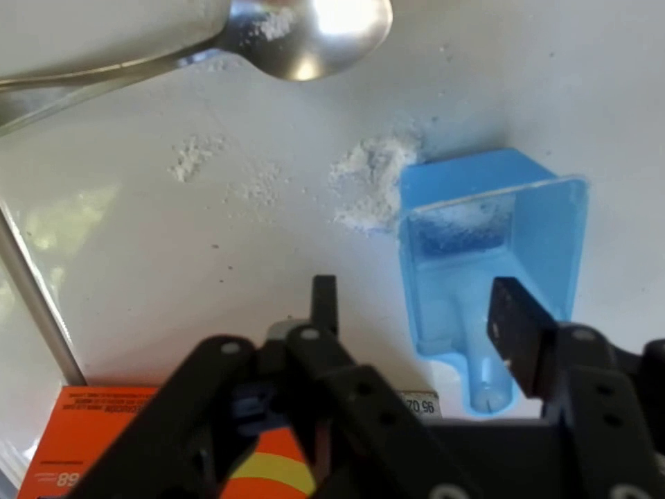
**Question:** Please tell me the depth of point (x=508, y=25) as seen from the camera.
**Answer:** About 17.3 cm from the camera.

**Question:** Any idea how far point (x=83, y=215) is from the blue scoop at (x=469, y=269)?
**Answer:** I'd say 16.9 cm.

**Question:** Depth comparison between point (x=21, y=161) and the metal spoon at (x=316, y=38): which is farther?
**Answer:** I'd go with point (x=21, y=161).

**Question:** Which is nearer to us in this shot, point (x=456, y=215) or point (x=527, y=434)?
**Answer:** That's point (x=527, y=434).

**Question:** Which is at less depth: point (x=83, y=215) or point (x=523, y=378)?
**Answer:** The closer one is point (x=523, y=378).

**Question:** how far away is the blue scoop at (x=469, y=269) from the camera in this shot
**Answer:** It's 22.2 cm away.

